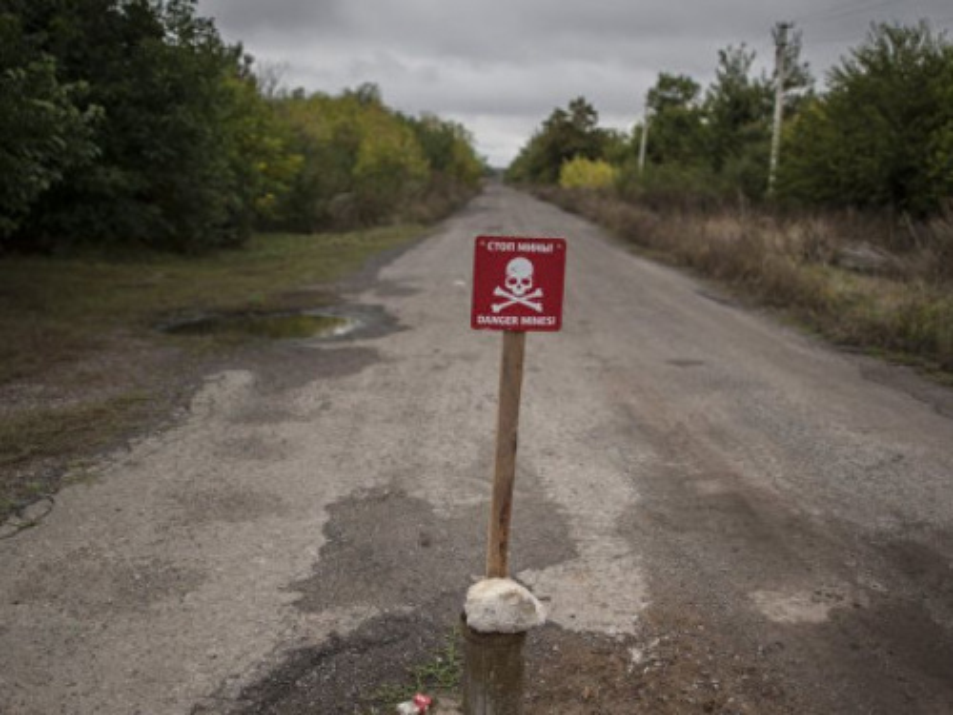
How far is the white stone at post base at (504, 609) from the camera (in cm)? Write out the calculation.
Edge pixels: (462, 609), (546, 610)
True size ≈ 28.6 cm
Size in the image = √((546 - 462)² + (610 - 609)²) = 84 px
Focal length ≈ 810 px
Distance from the camera = focal length · true size / size in the image = 810 · 28.6 / 84 = 275.8 cm
